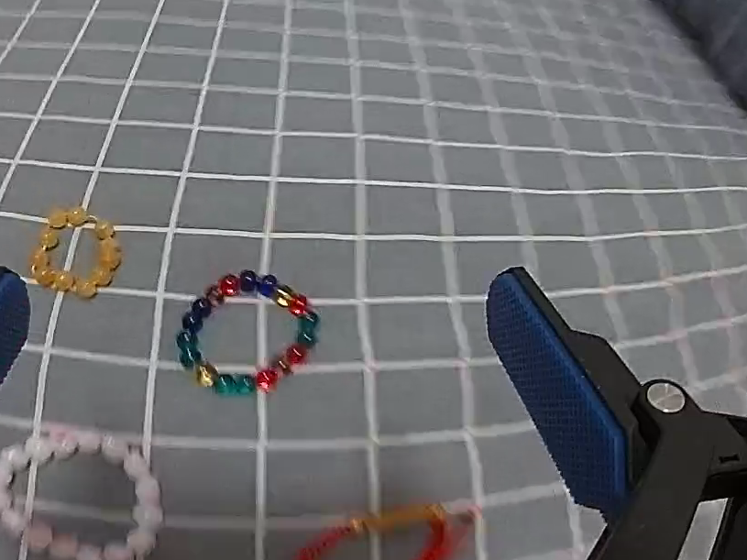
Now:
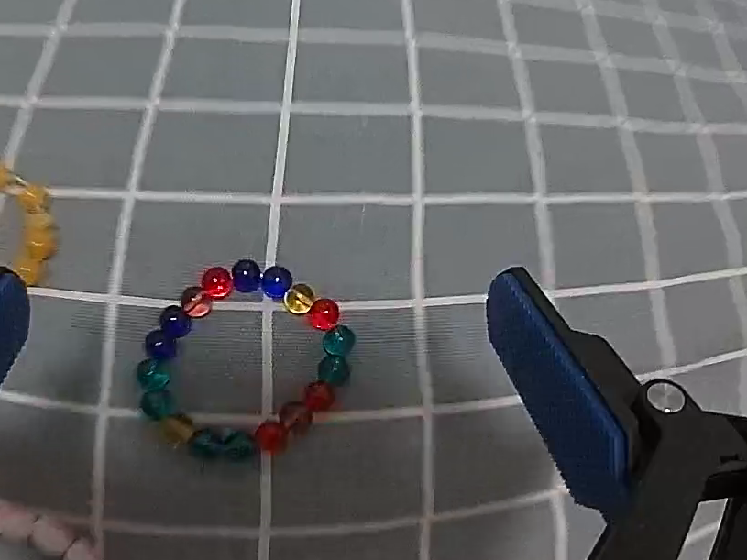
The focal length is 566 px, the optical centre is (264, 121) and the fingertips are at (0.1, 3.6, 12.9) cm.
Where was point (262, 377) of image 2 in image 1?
[259, 342]
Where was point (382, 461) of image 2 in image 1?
[341, 399]
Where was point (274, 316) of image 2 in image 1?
[266, 306]
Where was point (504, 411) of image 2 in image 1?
[424, 371]
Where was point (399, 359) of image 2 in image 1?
[349, 334]
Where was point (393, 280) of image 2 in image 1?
[344, 286]
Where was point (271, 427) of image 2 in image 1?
[265, 374]
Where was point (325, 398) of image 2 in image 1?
[300, 355]
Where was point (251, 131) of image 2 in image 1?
[251, 193]
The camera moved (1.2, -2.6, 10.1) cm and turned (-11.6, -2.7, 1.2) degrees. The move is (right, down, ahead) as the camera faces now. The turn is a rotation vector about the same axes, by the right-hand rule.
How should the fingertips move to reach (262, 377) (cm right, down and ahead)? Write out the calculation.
Match in image 1: (259, 342)
Lens distortion: significant, but it mostly cancels in the depth
With the camera's turn undone = (259, 342) rotated by (11.6, 2.7, -1.2) degrees = (289, 218)
Disparity in y = 218 - 377 = -159 px
Pixels from centre = 218 - 121 = 97 px
Depth = (focal length * move down - pixels from centre * move ahead) / disparity = (566 * (-2.6) - 97 * 10.1) / (-159) = (-1471.6 - 979.7) / (-159) = -2451.3 / (-159) = 15.4 cm
Right of the camera ~ -0.1 cm
Down from the camera ~ 7.5 cm
From the fingertips = (right, down, depth) - fingertips = (-0.1, 7.5, 15.4) - (0.1, 3.6, 12.9) = (-0.2, 3.9, 2.5) cm
Between the fingers? no
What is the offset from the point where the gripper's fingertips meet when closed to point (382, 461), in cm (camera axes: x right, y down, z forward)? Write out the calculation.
Match in image 1: (341, 399)
Lens distortion: too large to triangulate
Estimated depth ~ 14.2 cm
Right of the camera ~ 3.5 cm
Down from the camera ~ 10.0 cm
From the fingertips = (right, down, depth) - fingertips = (3.5, 10.0, 14.2) - (0.1, 3.6, 12.9) = (3.4, 6.4, 1.3) cm
Between the fingers? no
